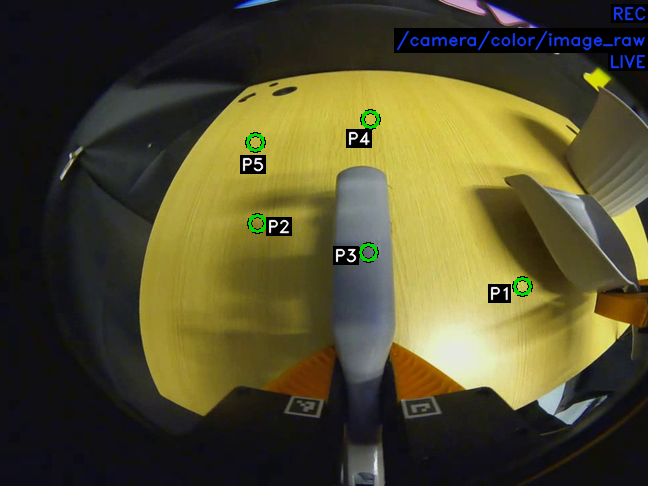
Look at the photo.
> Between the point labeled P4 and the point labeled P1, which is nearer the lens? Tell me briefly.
The point labeled P1 is the nearer one.
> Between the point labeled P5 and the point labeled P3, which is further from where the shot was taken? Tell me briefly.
It's the point labeled P5.
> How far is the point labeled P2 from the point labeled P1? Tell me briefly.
28.2 cm
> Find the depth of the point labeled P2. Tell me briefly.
22.0 cm from the camera.
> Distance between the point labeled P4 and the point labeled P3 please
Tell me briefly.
~26.1 cm
